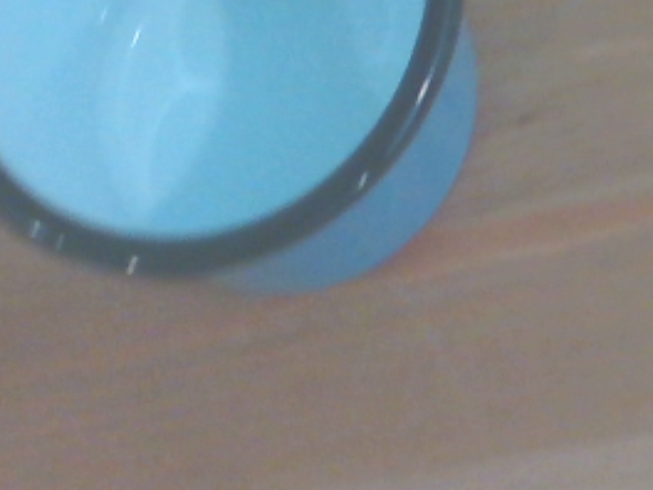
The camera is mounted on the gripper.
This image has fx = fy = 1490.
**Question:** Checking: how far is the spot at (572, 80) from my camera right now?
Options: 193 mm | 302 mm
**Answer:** 302 mm

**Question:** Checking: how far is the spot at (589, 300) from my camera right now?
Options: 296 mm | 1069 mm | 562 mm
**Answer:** 296 mm

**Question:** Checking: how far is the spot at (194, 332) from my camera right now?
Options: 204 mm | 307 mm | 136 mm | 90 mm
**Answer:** 307 mm

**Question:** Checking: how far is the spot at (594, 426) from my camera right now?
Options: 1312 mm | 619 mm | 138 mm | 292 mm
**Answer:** 292 mm

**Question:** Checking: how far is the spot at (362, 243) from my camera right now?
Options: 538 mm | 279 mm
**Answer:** 279 mm

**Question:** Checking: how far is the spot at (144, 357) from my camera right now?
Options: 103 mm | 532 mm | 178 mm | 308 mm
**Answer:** 308 mm

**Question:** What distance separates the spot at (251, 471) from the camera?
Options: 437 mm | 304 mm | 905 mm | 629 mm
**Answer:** 304 mm

